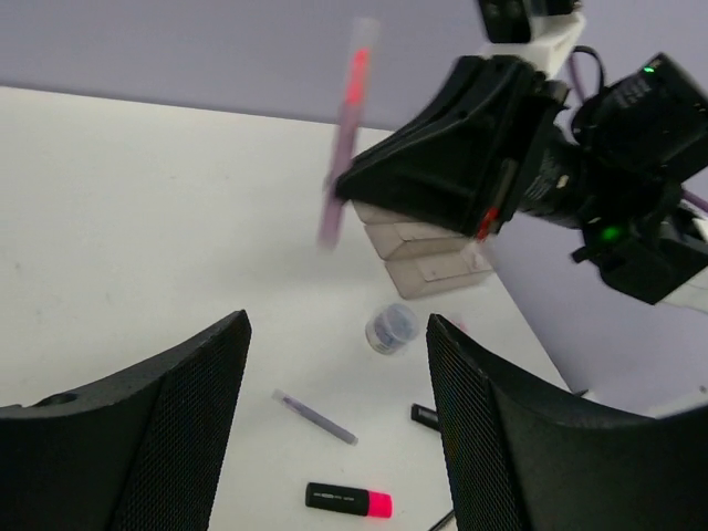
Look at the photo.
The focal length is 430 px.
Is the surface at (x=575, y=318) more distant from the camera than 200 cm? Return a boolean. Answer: false
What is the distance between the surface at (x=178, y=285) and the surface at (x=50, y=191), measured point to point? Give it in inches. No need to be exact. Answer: about 7 in
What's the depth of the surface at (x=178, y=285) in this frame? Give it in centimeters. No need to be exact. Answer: about 52 cm
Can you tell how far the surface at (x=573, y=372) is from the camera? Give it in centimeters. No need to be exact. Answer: about 87 cm
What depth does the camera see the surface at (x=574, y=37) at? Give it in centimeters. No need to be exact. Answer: about 24 cm
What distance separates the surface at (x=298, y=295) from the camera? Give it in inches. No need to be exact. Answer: about 24 in
